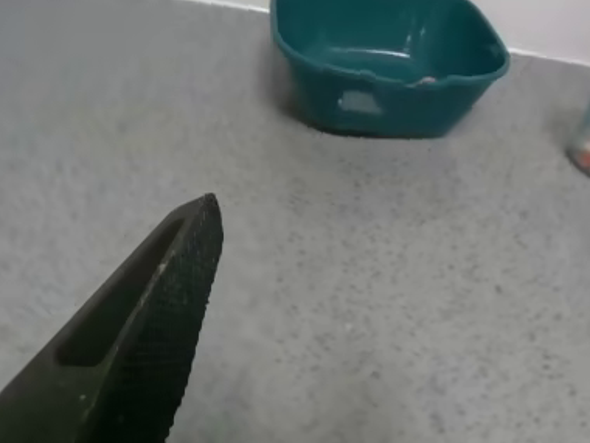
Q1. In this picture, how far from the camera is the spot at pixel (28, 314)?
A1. Approx. 31.3 centimetres.

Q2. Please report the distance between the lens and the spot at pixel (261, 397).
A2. Approx. 28.0 centimetres.

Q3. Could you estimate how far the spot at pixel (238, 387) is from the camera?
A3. Approx. 28.4 centimetres.

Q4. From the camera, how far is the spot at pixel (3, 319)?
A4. Approx. 31.0 centimetres.

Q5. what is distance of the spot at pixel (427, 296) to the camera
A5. Approx. 33.6 centimetres.

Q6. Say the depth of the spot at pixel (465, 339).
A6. Approx. 31.2 centimetres.

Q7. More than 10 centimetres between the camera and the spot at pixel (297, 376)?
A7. Yes.

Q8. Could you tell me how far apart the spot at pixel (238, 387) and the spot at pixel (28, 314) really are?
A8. Approx. 13.2 centimetres.

